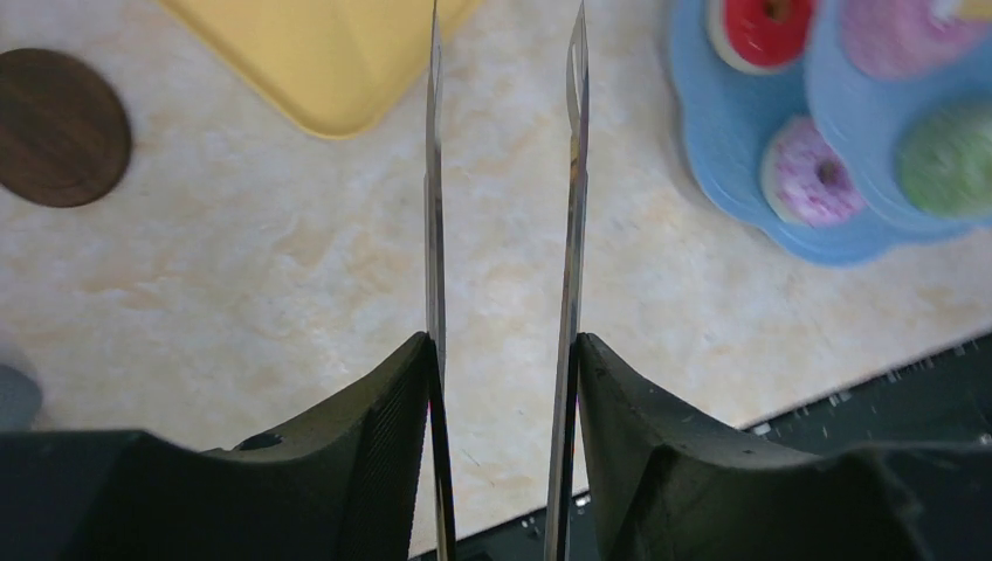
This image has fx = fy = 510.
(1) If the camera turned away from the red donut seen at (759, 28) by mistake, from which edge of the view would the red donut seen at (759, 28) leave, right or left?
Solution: right
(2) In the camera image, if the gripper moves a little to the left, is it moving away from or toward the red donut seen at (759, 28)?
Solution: away from
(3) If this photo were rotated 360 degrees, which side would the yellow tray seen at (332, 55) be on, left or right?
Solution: left
